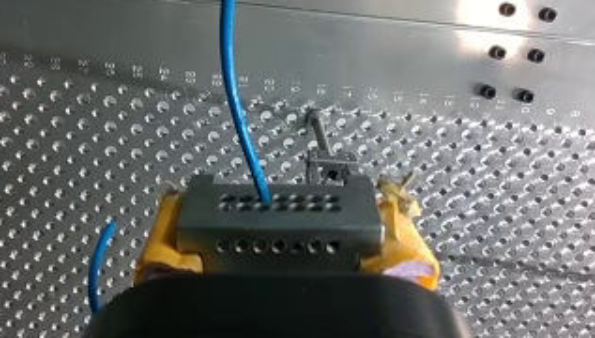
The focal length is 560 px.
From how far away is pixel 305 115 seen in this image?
440 mm

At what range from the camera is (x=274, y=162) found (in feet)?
1.485

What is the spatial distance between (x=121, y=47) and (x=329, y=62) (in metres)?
0.155

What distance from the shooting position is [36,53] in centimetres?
41.3

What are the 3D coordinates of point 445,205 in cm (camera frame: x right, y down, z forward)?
(12.4, 3.1, 47.3)

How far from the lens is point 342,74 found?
43.0 cm

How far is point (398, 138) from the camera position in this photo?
1.478ft

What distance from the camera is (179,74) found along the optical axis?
0.424 m

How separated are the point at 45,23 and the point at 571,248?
463 millimetres

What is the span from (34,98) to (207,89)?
13.2 centimetres

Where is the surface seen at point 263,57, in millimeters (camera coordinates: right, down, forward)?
(-25, -84, 423)

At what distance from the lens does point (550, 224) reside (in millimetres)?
485

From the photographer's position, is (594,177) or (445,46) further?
(594,177)

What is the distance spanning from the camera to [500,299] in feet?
1.669

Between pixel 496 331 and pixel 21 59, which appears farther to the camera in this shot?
pixel 496 331

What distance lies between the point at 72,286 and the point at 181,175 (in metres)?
0.145

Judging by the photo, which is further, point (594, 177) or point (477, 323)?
point (477, 323)
